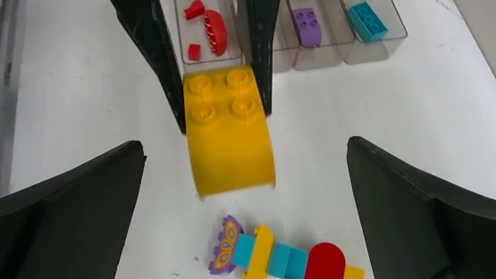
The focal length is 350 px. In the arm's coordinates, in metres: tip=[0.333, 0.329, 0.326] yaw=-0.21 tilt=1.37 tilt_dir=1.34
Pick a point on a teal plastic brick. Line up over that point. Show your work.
Teal plastic brick: at (244, 246)
Going straight down, the gripper lands at: (245, 146)
Error right in the image ≈ 0.025 m
Error up in the image ≈ -0.013 m
Image right, in the arm's axes = (cos(yaw), sin(yaw)) = (cos(-0.21), sin(-0.21)) = (0.978, -0.208)
Image up, in the arm's axes = (-sin(yaw), cos(yaw)) = (0.208, 0.978)
Move = error right × image right + error up × image up = 0.025 × (0.978, -0.208) + (-0.013) × (0.208, 0.978) = (0.022, -0.018) m
Goal = tip + move = (0.333, 0.329) + (0.022, -0.018) = (0.355, 0.311) m
Length of the move = √(0.022² + (-0.018)²) = 0.028 m
Lined up already (within 0.02 m)? 0.028 ≥ 0.02, so no
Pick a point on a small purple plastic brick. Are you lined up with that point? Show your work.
Small purple plastic brick: at (222, 266)
Going straight down, the gripper lands at: (245, 146)
Error right in the image ≈ 0.003 m
Error up in the image ≈ -0.032 m
Image right, in the arm's axes = (cos(yaw), sin(yaw)) = (cos(-0.21), sin(-0.21)) = (0.978, -0.208)
Image up, in the arm's axes = (-sin(yaw), cos(yaw)) = (0.208, 0.978)
Move = error right × image right + error up × image up = 0.003 × (0.978, -0.208) + (-0.032) × (0.208, 0.978) = (-0.004, -0.032) m
Goal = tip + move = (0.333, 0.329) + (-0.004, -0.032) = (0.329, 0.297) m
Length of the move = √((-0.004)² + (-0.032)²) = 0.032 m
Lined up (within 0.02 m)? 0.032 ≥ 0.02, so no
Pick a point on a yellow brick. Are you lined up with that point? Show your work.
Yellow brick: at (226, 125)
Going straight down, the gripper lands at: (245, 146)
Error right in the image ≈ -0.009 m
Error up in the image ≈ 0.003 m
Image right, in the arm's axes = (cos(yaw), sin(yaw)) = (cos(-0.21), sin(-0.21)) = (0.978, -0.208)
Image up, in the arm's axes = (-sin(yaw), cos(yaw)) = (0.208, 0.978)
Move = error right × image right + error up × image up = -0.009 × (0.978, -0.208) + 0.003 × (0.208, 0.978) = (-0.008, 0.005) m
Goal = tip + move = (0.333, 0.329) + (-0.008, 0.005) = (0.325, 0.334) m
Length of the move = √((-0.008)² + 0.005²) = 0.009 m
Lined up (within 0.02 m)? 0.009 < 0.02, so yes
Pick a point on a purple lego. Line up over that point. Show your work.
Purple lego: at (307, 27)
Going straight down, the gripper lands at: (245, 146)
Error right in the image ≈ 0.110 m
Error up in the image ≈ 0.278 m
Image right, in the arm's axes = (cos(yaw), sin(yaw)) = (cos(-0.21), sin(-0.21)) = (0.978, -0.208)
Image up, in the arm's axes = (-sin(yaw), cos(yaw)) = (0.208, 0.978)
Move = error right × image right + error up × image up = 0.110 × (0.978, -0.208) + 0.278 × (0.208, 0.978) = (0.165, 0.249) m
Goal = tip + move = (0.333, 0.329) + (0.165, 0.249) = (0.498, 0.578) m
Length of the move = √(0.165² + 0.249²) = 0.299 m
Lined up already (within 0.02 m)? 0.299 ≥ 0.02, so no
